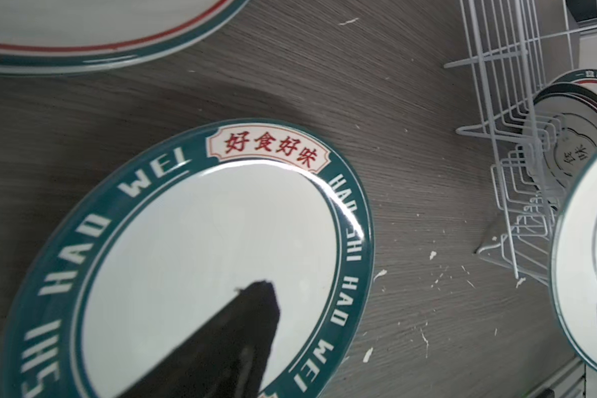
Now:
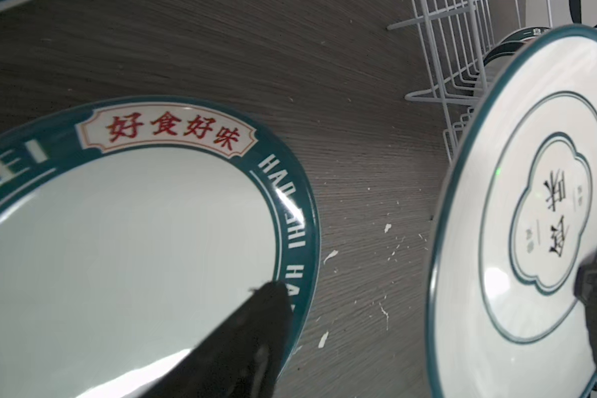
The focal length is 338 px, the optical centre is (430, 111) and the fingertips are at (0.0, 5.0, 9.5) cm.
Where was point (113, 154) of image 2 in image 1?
[226, 163]
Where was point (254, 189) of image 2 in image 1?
[323, 204]
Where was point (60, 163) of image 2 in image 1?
[192, 167]
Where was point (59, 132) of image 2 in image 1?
[195, 142]
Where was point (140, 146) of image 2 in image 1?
[244, 158]
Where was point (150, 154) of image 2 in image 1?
[251, 166]
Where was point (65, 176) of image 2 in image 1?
[194, 177]
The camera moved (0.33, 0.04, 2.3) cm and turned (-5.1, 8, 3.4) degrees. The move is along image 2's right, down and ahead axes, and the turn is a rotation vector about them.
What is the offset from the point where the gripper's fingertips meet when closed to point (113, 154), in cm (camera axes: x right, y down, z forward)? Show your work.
In image 1: (226, 163)
Lens distortion: small
Without the rotation = (226, 163) rotated by (5.1, -8, -3.4) degrees = (161, 151)
Shift in x = 161 − 113 = 48 px
Pixels from centre = 161 − 430 = -269 px
Depth = (focal length × move right − pixels from centre × move ahead) / shift = (338 × 0.33 − (-269) × 2.3) / 48 = (111.54 − (-618.7)) / 48 = 730.24 / 48 = 15.2 cm
Right of the camera ≈ -14.4 cm
Down from the camera ≈ 1.8 cm
Offset = (right, down, depth) − fingertips = (-14.4, 1.8, 15.2) − (0.0, 5.0, 9.5) = (-14.4, -3.2, 5.7) cm
Between the fingers? no
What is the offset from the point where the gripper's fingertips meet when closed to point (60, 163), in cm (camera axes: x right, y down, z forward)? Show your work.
In image 1: (192, 167)
Lens distortion: small
Without the rotation = (192, 167) rotated by (5.1, -8, -3.4) degrees = (121, 158)
Shift in x = 121 − 60 = 61 px
Pixels from centre = 121 − 430 = -309 px
Depth = (focal length × move right − pixels from centre × move ahead) / shift = (338 × 0.33 − (-309) × 2.3) / 61 = (111.54 − (-710.7)) / 61 = 822.24 / 61 = 13.5 cm
Right of the camera = (x − centre x) × depth / focal length = (60 − 430) × 13.5 / 338 = -14.8 cm
Down from the camera = (y − centre y) × depth / focal length = (163 − 111) × 13.5 / 338 = 2.1 cm
Offset = (right, down, depth) − fingertips = (-14.8, 2.1, 13.5) − (0.0, 5.0, 9.5) = (-14.8, -2.9, 4.0) cm
Between the fingers? no
